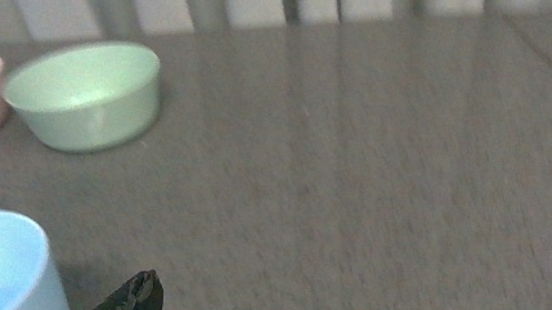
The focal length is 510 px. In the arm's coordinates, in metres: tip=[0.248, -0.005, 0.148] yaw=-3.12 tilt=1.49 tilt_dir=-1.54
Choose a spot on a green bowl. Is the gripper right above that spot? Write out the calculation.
Green bowl: pixel (112, 102)
Spot straight below the gripper: below the picture
Error right in the picture ≈ -0.162 m
Error up in the picture ≈ 0.262 m
Picture right, in the arm's axes = (cos(yaw), sin(yaw)) = (cos(-3.12), sin(-3.12)) = (-1.000, -0.022)
Picture up, in the arm's axes = (-sin(yaw), cos(yaw)) = (0.022, -1.000)
Move = error right * picture right + error up * picture up = -0.162 * (-1.000, -0.022) + 0.262 * (0.022, -1.000) = (0.168, -0.258) m
Goal = tip + move = (0.248, -0.005) + (0.168, -0.258) = (0.416, -0.263) m
Length of the move = sqrt(0.168^2 + (-0.258)^2) = 0.308 m
Lined up (within 0.02 m)? 0.308 >= 0.02, so no
